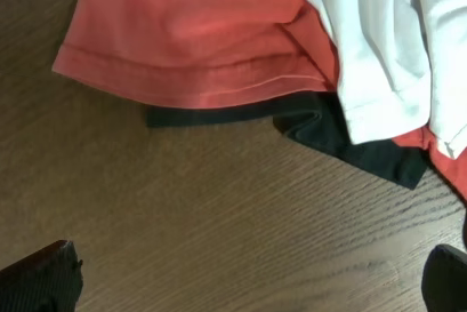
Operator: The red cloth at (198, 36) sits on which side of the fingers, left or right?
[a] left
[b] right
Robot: a
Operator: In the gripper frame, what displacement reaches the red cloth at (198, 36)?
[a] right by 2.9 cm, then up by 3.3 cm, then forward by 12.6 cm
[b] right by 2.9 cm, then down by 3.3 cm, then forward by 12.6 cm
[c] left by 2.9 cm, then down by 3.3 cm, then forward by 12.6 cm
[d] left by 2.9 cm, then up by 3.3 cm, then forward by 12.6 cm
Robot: d
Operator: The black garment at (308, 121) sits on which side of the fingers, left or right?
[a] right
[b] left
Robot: a
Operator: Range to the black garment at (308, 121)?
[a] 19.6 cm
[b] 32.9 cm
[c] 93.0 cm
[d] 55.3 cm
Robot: a
